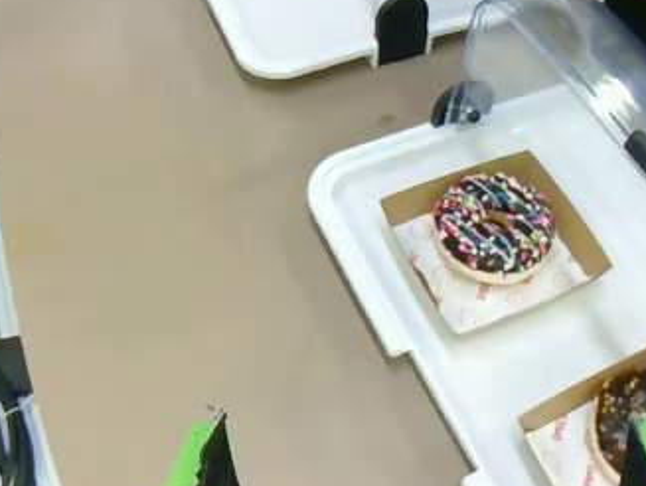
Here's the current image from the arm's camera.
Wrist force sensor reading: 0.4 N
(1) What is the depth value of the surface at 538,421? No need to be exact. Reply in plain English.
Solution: The camera is separated from the surface at 538,421 by 455 millimetres.
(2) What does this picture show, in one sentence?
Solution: It shows a close view from above of decorated donuts in small cardboard boxes on a white tray, resting on a brownish surface.
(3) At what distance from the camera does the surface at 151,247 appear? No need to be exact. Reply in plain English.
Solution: In this image, the depth of the surface at 151,247 is roughly 569 millimetres.
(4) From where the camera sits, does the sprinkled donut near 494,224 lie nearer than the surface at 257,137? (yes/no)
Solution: yes
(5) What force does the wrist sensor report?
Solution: The wrist sensor reports 0.4 N.
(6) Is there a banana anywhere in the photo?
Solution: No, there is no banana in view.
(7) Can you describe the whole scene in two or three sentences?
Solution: A white tray with a clear, hinged cover holds two donuts, each in an open cardboard box lined with printed paper. The tray sits on a plain brownish surface, with part of another white tray at the top. Green and black tips that look like gripper fingers show at the bottom edge.
